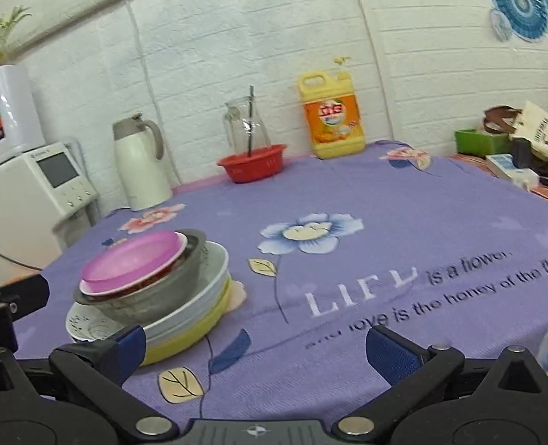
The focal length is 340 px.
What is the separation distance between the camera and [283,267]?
374mm

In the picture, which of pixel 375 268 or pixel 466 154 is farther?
pixel 466 154

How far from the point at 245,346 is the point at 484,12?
1.250 meters

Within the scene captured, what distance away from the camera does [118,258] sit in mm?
318

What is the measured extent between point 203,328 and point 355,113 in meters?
0.738

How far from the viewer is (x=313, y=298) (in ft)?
0.983

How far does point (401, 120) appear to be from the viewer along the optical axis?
3.183 ft

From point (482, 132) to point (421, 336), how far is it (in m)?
0.893

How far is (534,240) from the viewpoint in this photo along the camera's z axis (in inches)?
10.83

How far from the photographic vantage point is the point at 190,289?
0.928ft

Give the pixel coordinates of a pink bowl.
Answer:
[130, 262]

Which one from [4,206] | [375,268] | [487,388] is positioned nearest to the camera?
[487,388]

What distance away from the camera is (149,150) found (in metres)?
0.864

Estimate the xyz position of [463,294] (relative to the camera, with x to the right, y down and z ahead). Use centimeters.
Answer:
(15.4, 5.6, 24.5)

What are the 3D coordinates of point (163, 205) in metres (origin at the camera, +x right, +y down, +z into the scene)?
(-0.283, -0.045, 0.856)

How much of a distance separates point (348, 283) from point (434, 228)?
13.8 cm

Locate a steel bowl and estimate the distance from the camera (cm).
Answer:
(161,295), 26.4 cm

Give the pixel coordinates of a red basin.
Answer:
(253, 163)

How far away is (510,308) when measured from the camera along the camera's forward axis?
0.690ft

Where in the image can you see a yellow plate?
(188, 339)

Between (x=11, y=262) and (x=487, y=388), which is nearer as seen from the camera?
(x=487, y=388)

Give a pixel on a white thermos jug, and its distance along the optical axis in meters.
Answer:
(140,163), 0.855 meters

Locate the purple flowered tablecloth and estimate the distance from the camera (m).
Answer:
(373, 200), 0.503 m
